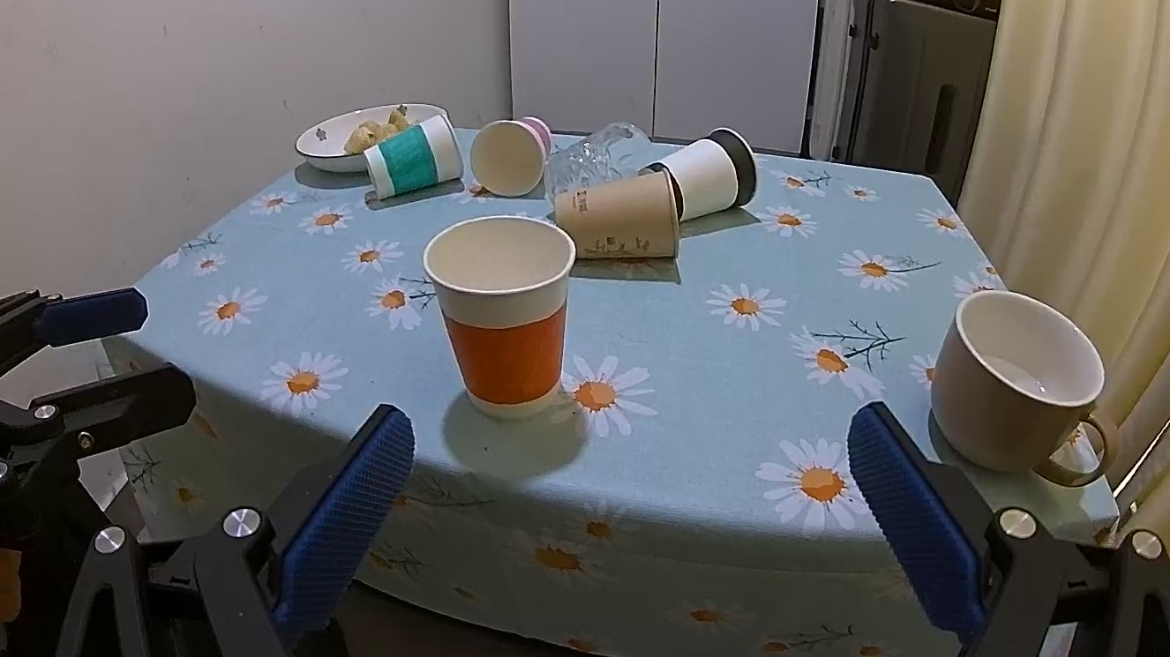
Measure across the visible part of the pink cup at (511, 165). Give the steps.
True size ≈ 7.4 cm
Edges: (511, 120), (511, 196)
Size in pixels = 196 - 120 = 76 px
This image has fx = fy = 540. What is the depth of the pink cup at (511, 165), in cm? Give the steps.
Distance = focal length · true size / size in pixels = 540 · 7.4 / 76 = 52.6 cm
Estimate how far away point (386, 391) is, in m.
0.294
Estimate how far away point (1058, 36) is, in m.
0.805
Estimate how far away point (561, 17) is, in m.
1.646
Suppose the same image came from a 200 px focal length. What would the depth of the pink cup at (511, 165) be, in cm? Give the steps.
Distance = focal length · true size / size in pixels = 200 · 7.4 / 76 = 19.5 cm
